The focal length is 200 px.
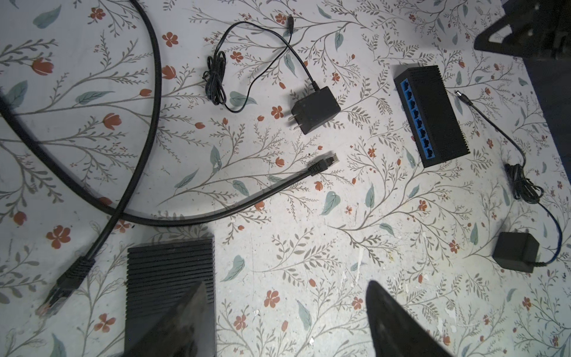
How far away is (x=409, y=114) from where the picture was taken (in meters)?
0.31

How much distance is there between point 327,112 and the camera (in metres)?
0.24

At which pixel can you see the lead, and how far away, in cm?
(506, 136), 38.0 cm

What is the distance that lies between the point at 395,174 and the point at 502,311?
257 millimetres

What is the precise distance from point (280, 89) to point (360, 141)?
0.13 meters

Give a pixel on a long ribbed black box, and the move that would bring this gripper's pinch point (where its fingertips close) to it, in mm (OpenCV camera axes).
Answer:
(169,278), offset (-96, 27, 73)

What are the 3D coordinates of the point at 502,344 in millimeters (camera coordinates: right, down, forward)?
(315, 226, 290)

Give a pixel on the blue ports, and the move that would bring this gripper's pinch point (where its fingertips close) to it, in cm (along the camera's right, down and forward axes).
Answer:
(417, 120), offset (20.1, -13.3, 21.0)

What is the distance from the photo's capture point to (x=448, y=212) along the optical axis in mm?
306

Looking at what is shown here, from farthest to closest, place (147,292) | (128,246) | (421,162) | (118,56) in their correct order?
1. (421,162)
2. (118,56)
3. (128,246)
4. (147,292)

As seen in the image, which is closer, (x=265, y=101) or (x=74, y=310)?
(x=74, y=310)

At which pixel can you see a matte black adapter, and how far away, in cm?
(516,252), 30.3 cm

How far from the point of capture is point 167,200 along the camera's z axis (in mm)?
200

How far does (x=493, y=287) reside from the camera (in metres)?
0.30

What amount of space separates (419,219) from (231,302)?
268 mm

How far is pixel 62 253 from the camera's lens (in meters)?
0.17

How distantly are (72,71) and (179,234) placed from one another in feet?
0.60

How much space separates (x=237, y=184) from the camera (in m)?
0.22

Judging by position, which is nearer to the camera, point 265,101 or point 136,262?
point 136,262

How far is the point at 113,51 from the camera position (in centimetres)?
21.0

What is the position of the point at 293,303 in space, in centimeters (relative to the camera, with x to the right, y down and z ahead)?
(0.8, 12.7, 21.7)
